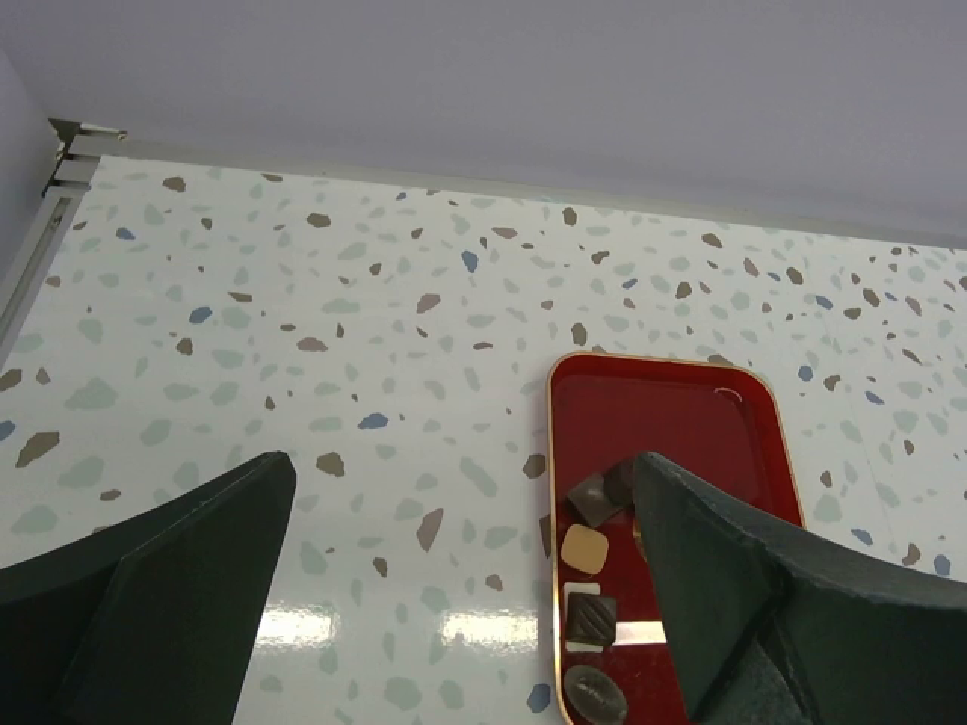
What is the Euclidean distance from the gripper fingertips to the red tray near [706, 416] in m? Digits only. -> 0.325
Would moving the gripper 0.05 meters in its pointing direction leave it still before the chocolate near [593, 612]? Reply YES or NO. -> NO
For alignment with the chocolate near [593, 612], would you move the gripper left or right? -> right
